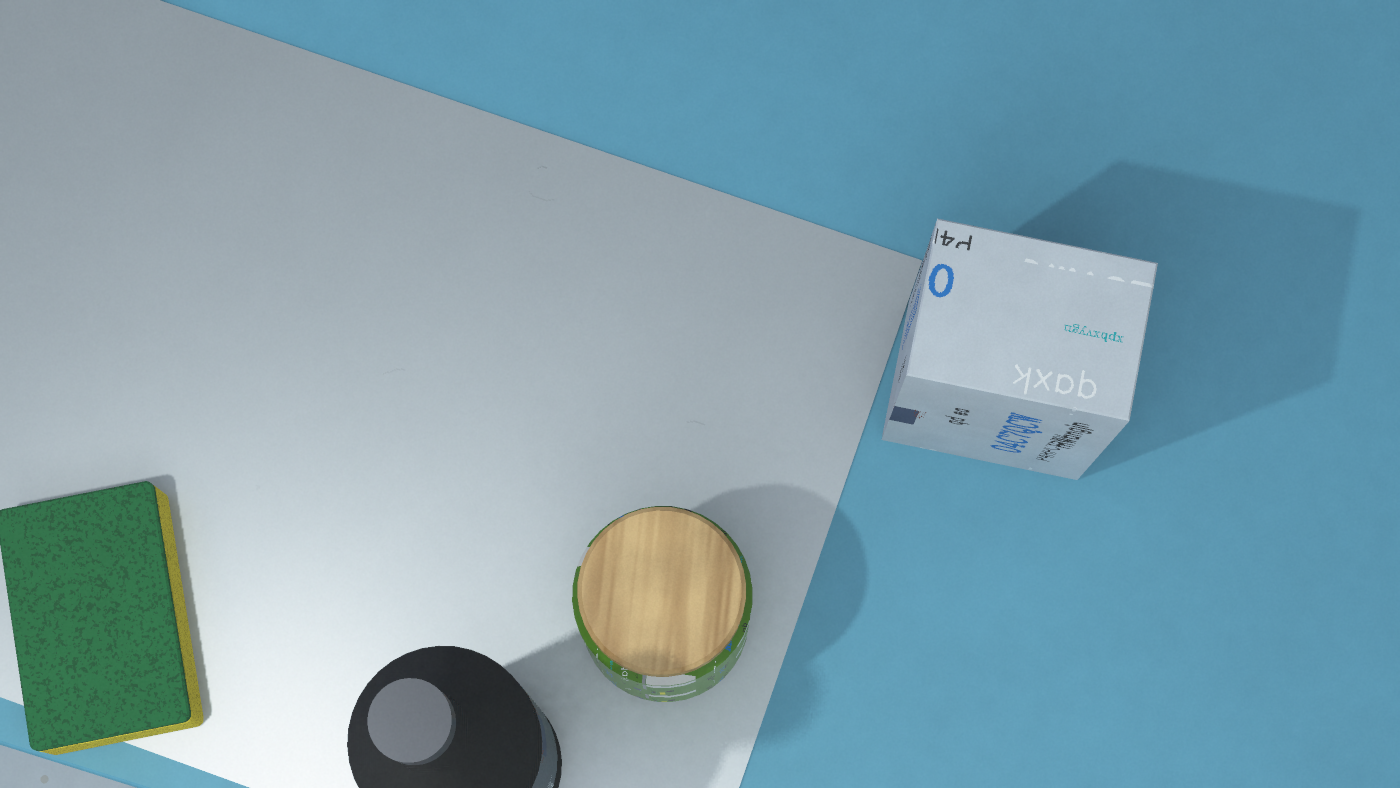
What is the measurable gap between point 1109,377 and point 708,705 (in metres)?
0.262

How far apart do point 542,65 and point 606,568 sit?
0.972 feet

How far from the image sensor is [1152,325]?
1.248 meters

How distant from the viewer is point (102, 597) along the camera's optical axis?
3.885 feet

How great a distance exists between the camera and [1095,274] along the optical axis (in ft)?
3.586

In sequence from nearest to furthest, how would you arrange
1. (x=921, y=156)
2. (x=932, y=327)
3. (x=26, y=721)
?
1. (x=932, y=327)
2. (x=26, y=721)
3. (x=921, y=156)

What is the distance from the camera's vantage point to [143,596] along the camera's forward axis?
1184 mm

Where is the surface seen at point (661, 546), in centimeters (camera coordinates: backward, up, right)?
(-110.6, -6.6, -1.7)

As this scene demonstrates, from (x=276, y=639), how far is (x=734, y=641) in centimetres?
23.9

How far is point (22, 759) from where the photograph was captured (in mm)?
1898

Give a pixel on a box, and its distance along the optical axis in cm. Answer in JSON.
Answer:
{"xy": [1019, 350], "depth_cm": 108.7}

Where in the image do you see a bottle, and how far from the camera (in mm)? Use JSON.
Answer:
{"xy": [450, 727], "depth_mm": 910}

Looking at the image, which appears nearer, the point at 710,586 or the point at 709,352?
the point at 710,586

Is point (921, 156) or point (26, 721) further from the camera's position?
point (921, 156)

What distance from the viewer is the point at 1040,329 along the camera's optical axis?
1.088m

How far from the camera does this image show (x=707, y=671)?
3.658 feet

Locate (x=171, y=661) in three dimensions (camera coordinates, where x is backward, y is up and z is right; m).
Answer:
(-1.178, -0.123, -0.244)

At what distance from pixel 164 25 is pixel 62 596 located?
0.966ft

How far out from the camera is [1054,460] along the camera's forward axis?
119.7cm
